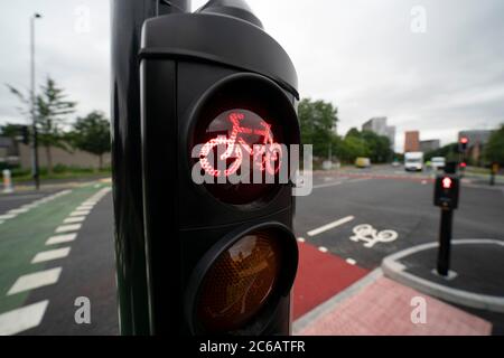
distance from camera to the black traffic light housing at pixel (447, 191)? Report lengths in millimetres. It's about 2834 millimetres away.
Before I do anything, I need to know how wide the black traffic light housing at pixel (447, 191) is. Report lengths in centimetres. About 25.3 centimetres.
